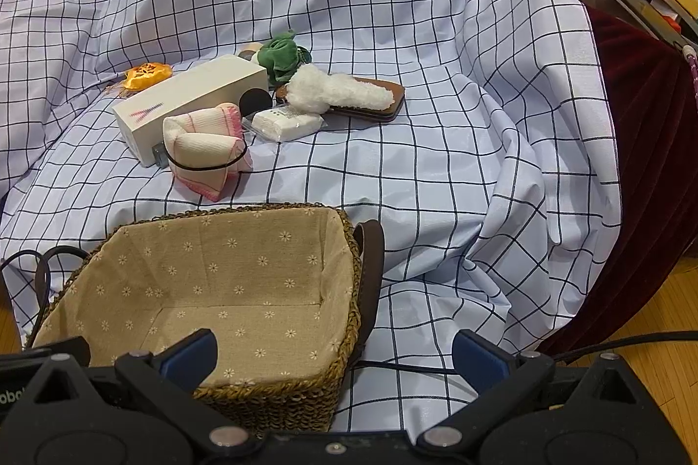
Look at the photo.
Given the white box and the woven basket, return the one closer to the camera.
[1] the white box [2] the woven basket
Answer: 2
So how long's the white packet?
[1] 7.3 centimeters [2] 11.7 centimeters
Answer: 1
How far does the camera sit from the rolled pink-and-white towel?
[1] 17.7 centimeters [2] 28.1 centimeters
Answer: 2
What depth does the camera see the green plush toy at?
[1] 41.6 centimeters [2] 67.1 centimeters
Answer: 1
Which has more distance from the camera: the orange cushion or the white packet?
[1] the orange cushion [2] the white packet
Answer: 1
